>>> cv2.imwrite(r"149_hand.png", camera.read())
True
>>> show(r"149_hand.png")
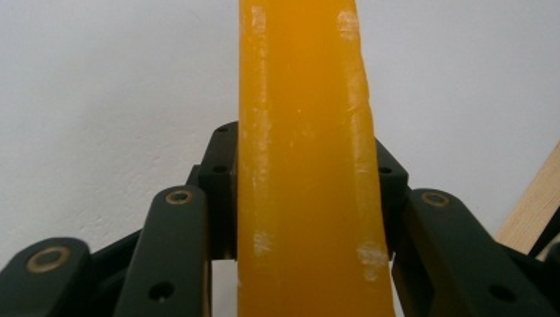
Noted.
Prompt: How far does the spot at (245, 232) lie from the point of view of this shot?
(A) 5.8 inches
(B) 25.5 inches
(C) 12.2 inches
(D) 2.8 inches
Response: D

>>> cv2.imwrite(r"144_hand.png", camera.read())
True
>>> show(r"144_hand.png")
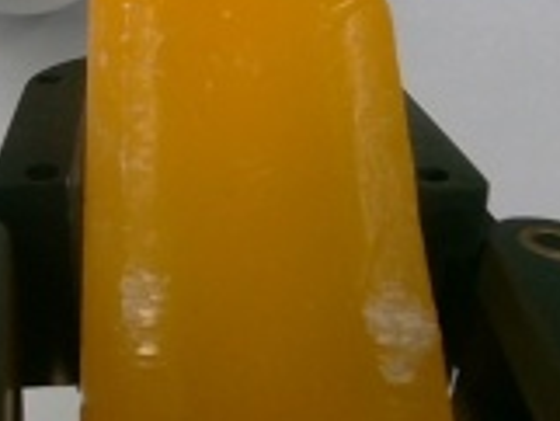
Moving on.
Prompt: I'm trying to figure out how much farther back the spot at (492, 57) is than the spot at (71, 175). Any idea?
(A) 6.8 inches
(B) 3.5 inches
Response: A

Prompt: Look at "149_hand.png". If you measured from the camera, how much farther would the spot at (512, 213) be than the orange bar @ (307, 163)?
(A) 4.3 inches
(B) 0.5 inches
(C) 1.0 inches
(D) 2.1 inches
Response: A

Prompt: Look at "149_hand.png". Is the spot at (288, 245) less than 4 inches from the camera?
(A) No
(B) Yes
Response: B

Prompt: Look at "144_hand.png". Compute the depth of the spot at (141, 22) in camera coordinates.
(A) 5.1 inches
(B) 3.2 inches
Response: B

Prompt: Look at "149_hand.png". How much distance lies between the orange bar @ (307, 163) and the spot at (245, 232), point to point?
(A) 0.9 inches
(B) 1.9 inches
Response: A

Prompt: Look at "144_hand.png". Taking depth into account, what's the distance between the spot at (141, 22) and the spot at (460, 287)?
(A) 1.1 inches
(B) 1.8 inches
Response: B

